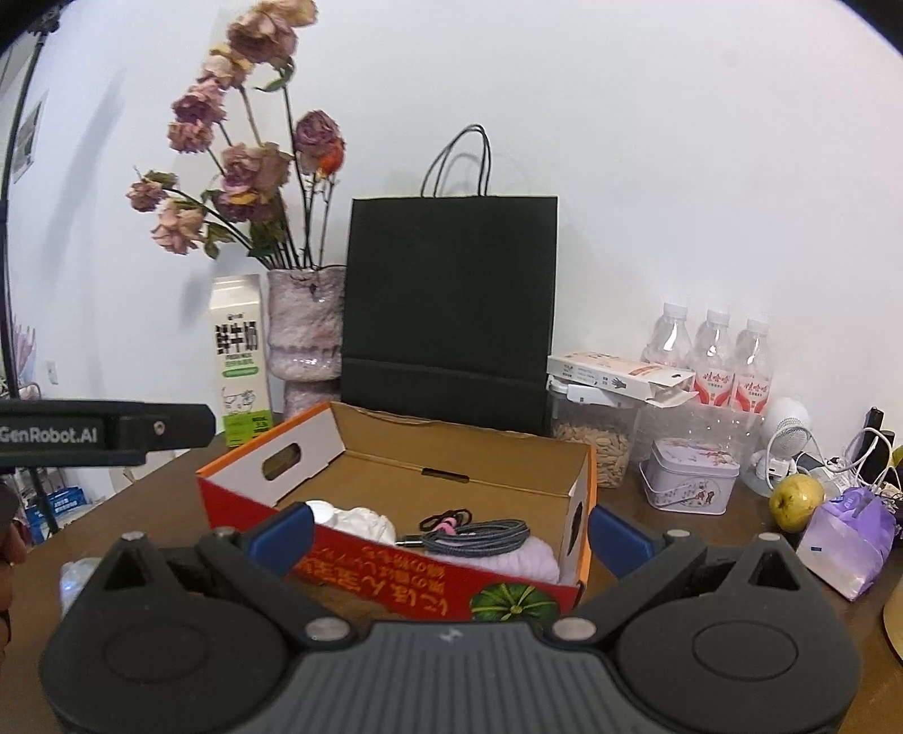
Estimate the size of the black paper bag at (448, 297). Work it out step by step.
Real size ≈ 26.0 cm
Endpoints: (444, 420), (453, 196)
Size in the image = √((453 - 444)² + (420 - 196)²) = 224 px
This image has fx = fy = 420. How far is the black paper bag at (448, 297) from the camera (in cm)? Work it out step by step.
Distance = focal length · real size / size in the image = 420 · 26.0 / 224 = 48.8 cm
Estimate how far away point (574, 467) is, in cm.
44.5
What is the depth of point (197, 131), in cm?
38.7
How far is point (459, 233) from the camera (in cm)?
43.3
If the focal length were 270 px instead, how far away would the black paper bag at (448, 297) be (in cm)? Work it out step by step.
Distance = focal length · real size / size in the image = 270 · 26.0 / 224 = 31.3 cm
